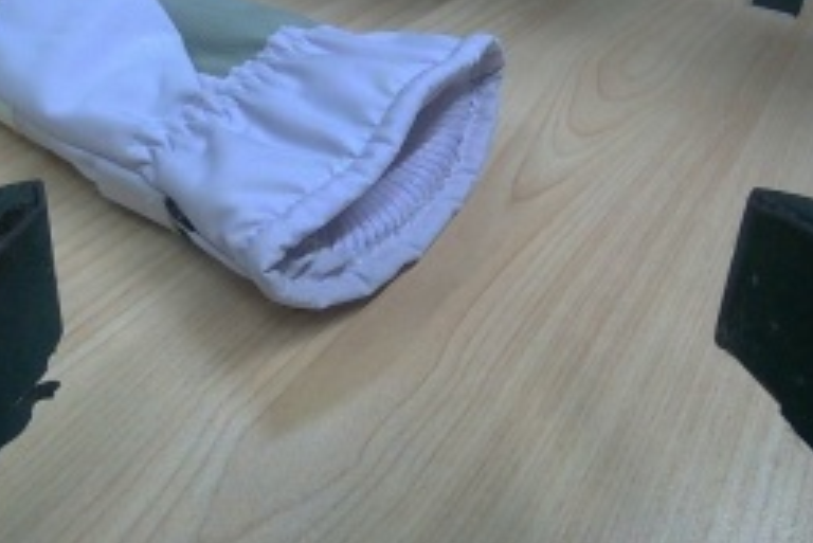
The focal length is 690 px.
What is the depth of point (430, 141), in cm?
18.7
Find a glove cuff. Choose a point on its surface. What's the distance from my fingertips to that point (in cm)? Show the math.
Where the fingertips would meet: at (383, 233), depth ≈ 11.4 cm
Glove cuff: at (322, 163), depth ≈ 16.3 cm
Ahead = object depth - fingertip depth = 16.3 - 11.4 = 4.9 cm
Right of the fingertips ≈ -1.0 cm
Down from the fingertips ≈ -1.3 cm
Distance = sqrt(ahead^2 + right^2 + down^2) = sqrt(4.9^2 + (-1.0)^2 + (-1.3)^2) = 5.2 cm
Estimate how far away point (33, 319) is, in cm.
8.5
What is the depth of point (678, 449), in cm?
14.3
